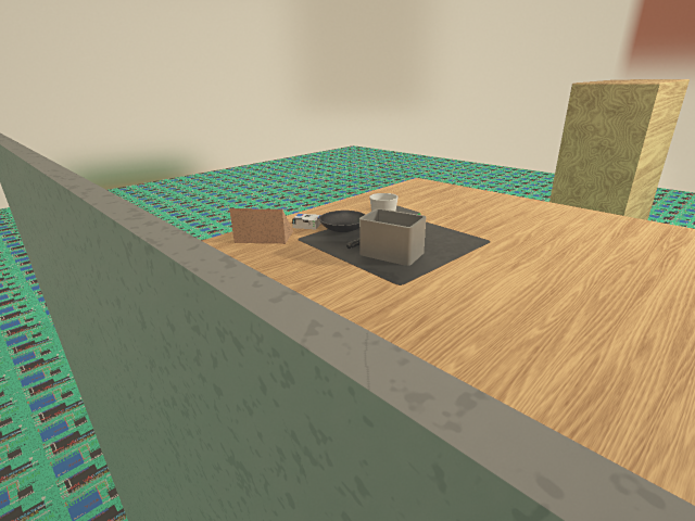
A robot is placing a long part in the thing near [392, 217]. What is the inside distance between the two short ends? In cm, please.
11.4 centimetres
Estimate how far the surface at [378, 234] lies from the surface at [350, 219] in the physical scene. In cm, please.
25.4 centimetres
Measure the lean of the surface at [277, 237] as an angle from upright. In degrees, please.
0°
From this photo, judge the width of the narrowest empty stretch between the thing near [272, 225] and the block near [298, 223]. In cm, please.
2.3 centimetres
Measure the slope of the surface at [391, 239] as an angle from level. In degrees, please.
90°
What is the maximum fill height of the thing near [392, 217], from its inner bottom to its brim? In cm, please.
8.0 centimetres
